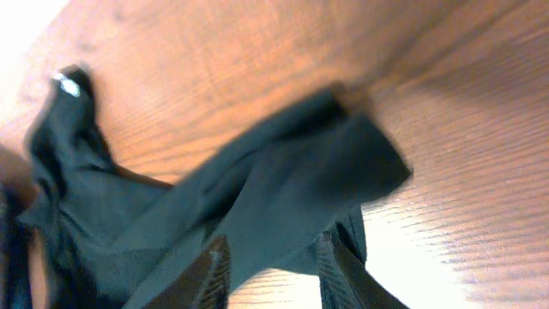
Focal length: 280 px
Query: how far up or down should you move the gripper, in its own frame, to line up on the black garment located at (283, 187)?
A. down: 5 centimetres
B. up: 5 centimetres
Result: A. down: 5 centimetres
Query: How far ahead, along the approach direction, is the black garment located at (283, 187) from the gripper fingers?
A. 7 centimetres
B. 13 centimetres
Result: B. 13 centimetres
